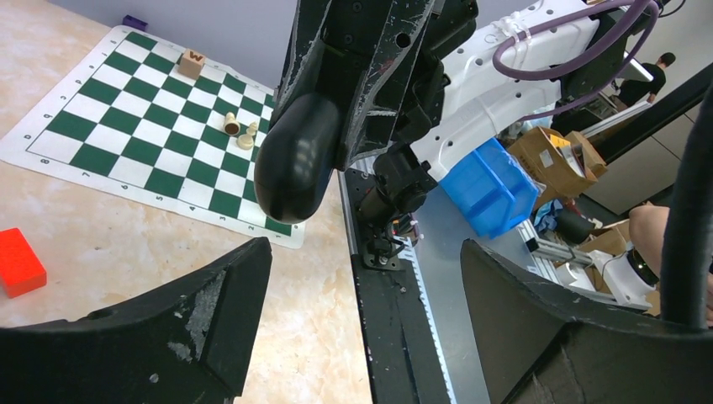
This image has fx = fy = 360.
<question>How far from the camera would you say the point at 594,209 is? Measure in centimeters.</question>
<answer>The point at 594,209 sits about 412.2 cm away.</answer>
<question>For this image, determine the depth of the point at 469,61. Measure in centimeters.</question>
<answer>About 35.6 cm.</answer>
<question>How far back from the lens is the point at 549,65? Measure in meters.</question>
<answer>Estimated at 0.389 m.</answer>
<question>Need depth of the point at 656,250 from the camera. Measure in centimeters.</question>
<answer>About 88.7 cm from the camera.</answer>
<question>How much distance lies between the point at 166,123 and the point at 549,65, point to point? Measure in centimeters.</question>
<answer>approx 48.4 cm</answer>
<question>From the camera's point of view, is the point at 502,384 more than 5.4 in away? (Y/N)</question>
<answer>N.</answer>
